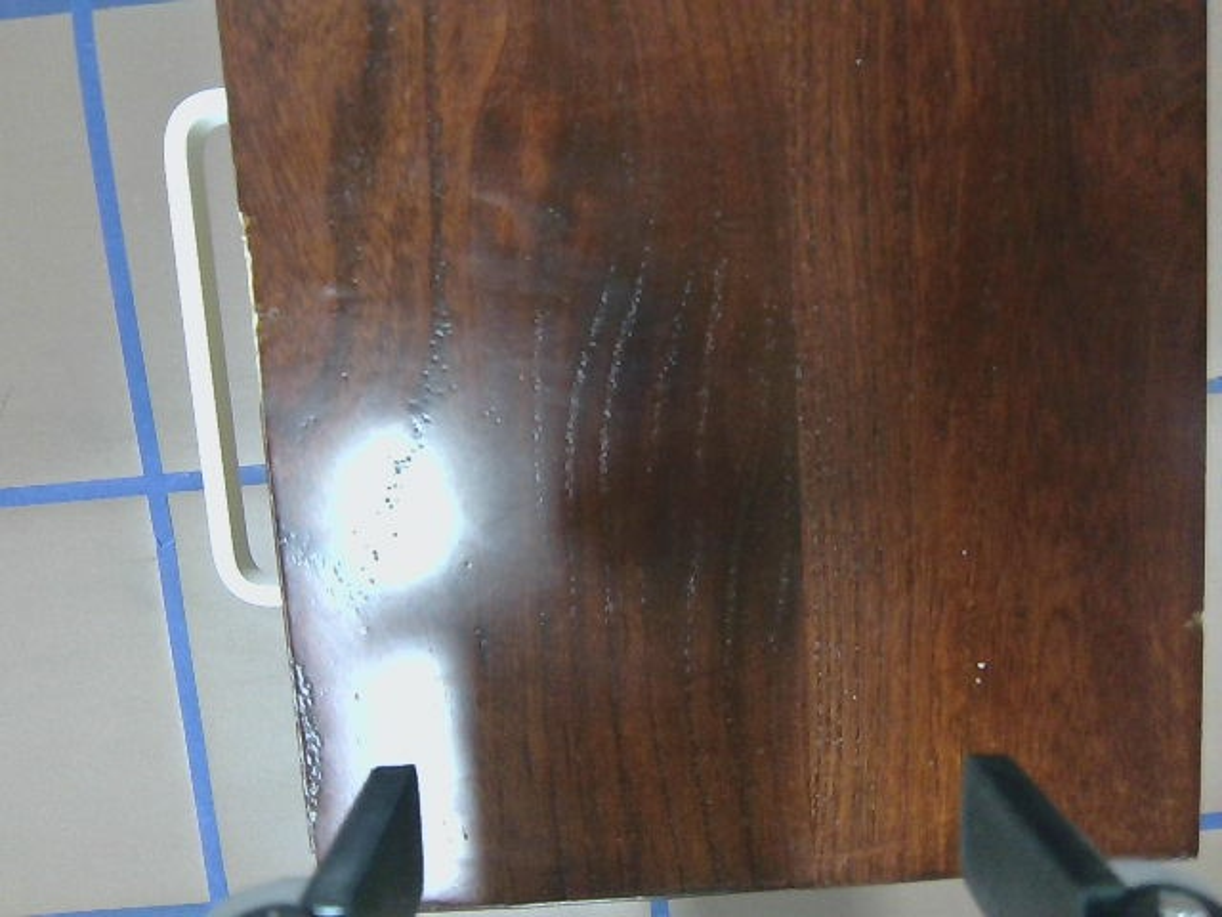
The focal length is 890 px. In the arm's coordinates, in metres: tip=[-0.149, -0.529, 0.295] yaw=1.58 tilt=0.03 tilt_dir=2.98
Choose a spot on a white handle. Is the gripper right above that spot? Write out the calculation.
White handle: at (201, 113)
Going straight down, the gripper lands at: (660, 637)
Error right in the picture ≈ -0.141 m
Error up in the picture ≈ 0.160 m
Picture right, in the arm's axes = (cos(yaw), sin(yaw)) = (cos(1.58), sin(1.58)) = (-0.009, 1.000)
Picture up, in the arm's axes = (-sin(yaw), cos(yaw)) = (-1.000, -0.009)
Move = error right × picture right + error up × picture up = -0.141 × (-0.009, 1.000) + 0.160 × (-1.000, -0.009) = (-0.159, -0.142) m
New position = tip + move = (-0.149, -0.529) + (-0.159, -0.142) = (-0.308, -0.671) m
Distance to move = √((-0.159)² + (-0.142)²) = 0.213 m
Lined up (within 0.02 m)? 0.213 ≥ 0.02, so no
